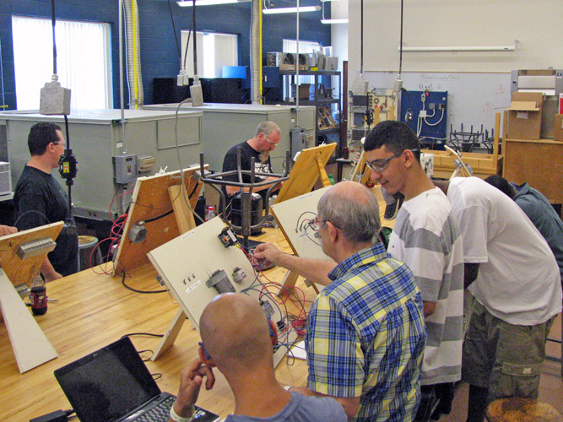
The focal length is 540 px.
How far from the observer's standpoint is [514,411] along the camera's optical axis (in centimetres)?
201

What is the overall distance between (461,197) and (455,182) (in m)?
0.13

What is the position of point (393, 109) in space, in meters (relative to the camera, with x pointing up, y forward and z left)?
(1.23, 6.59, -1.36)

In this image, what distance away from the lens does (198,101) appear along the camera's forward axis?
9.75ft

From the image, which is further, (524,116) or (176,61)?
(176,61)

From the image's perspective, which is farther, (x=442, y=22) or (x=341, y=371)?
(x=442, y=22)

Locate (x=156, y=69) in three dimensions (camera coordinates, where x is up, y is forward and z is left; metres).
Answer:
(2.27, 8.72, 2.01)

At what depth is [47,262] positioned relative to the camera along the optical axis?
9.99 feet

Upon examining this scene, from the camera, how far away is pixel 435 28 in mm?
8508

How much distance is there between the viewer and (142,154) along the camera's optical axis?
4.55 metres

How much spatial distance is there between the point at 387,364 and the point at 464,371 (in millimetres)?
1223

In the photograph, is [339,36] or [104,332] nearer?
[104,332]

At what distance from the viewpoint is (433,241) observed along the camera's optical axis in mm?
1744

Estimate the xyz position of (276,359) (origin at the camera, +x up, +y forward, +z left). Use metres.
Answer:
(-0.57, 2.07, 0.02)

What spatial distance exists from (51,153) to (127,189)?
1039mm

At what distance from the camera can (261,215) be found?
3.20m

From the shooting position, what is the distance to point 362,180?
4516 mm

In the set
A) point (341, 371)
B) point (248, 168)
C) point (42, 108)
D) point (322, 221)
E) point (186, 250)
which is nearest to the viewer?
point (341, 371)

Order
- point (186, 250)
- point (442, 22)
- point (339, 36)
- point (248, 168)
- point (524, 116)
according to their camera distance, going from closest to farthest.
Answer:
point (186, 250)
point (248, 168)
point (524, 116)
point (442, 22)
point (339, 36)

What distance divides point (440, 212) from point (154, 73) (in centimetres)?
767

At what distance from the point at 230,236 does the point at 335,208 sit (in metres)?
0.93

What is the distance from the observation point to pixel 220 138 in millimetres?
5836

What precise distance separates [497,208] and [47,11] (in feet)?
22.3
